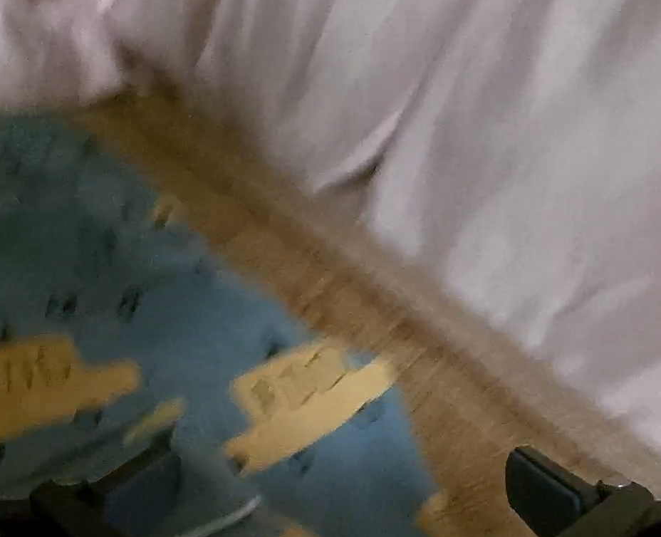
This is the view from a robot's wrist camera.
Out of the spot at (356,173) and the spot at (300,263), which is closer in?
The closer one is the spot at (300,263).
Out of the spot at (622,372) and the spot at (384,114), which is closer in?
The closer one is the spot at (622,372).
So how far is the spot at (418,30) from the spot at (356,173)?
About 110 mm, straight-line.
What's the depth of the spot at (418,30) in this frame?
Looks like 323 mm.
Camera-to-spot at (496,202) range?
310 mm, roughly.
